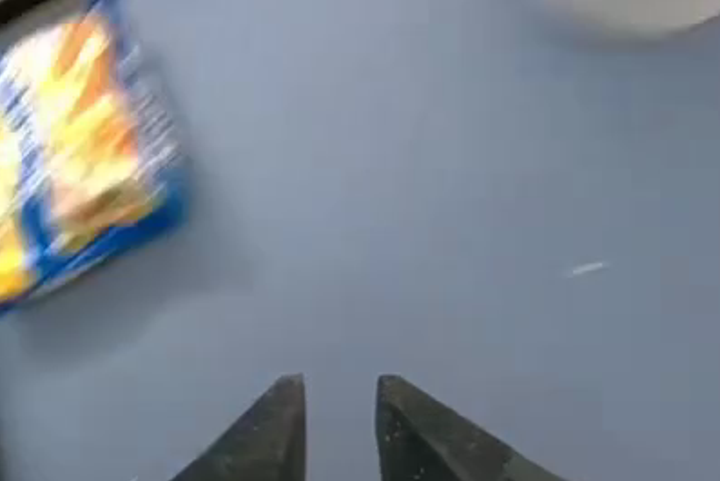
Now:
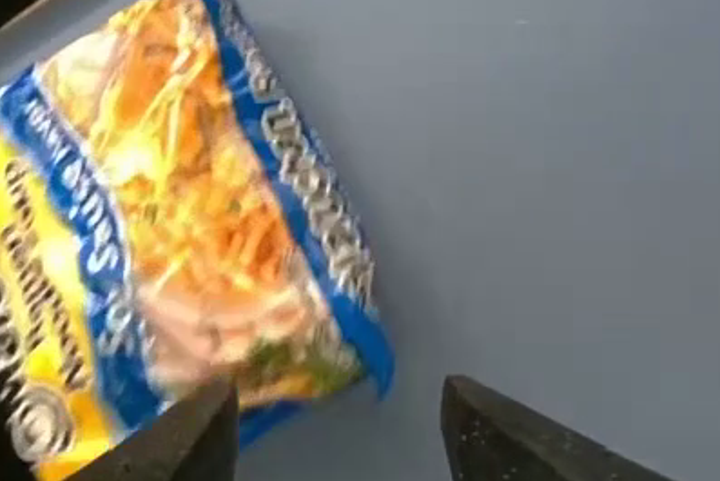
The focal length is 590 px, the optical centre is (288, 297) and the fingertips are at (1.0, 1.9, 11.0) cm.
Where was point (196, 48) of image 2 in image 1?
[104, 38]
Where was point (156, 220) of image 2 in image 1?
[63, 125]
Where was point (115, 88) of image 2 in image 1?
[53, 59]
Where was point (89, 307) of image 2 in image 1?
[16, 181]
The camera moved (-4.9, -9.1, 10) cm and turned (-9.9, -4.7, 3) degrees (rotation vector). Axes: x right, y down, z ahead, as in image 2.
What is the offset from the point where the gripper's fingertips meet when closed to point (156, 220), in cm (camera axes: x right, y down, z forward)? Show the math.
Match in image 1: (63, 125)
Lens distortion: small
Corrected for the turn = (63, 125) rotated by (9.9, 4.7, -3) degrees = (93, 26)
Shift in y = 26 - 220 = -194 px
Pixels from centre = 26 - 297 = -271 px
Depth = (focal length × move down - pixels from centre × move ahead) / shift = (590 × (-9.1) - (-271) × 10) / (-194) = (-5369 - (-2710)) / (-194) = -2659 / (-194) = 13.7 cm
Right of the camera = (x - centre x) × depth / focal length = (156 - 288) × 13.7 / 590 = -3.1 cm
Down from the camera = (y - centre y) × depth / focal length = (220 - 297) × 13.7 / 590 = -1.8 cm
From the fingertips = (right, down, depth) - fingertips = (-3.1, -1.8, 13.7) - (1.0, 1.9, 11.0) = (-4.1, -3.7, 2.7) cm
Between the fingers? no
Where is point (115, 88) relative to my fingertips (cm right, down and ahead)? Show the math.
Match in image 1: (53, 59)
Lens distortion: small
Corrected for the turn = (53, 59) rotated by (9.9, 4.7, -3) degrees = (74, -47)
Shift in y = -47 - 88 = -135 px
Pixels from centre = -47 - 297 = -344 px
Depth = (focal length × move down - pixels from centre × move ahead) / shift = (590 × (-9.1) - (-344) × 10) / (-135) = (-5369 - (-3440)) / (-135) = -1929 / (-135) = 14.3 cm
Right of the camera = (x - centre x) × depth / focal length = (115 - 288) × 14.3 / 590 = -4.2 cm
Down from the camera = (y - centre y) × depth / focal length = (88 - 297) × 14.3 / 590 = -5.1 cm
From the fingertips = (right, down, depth) - fingertips = (-4.2, -5.1, 14.3) - (1.0, 1.9, 11.0) = (-5.2, -7.0, 3.3) cm
Between the fingers? no
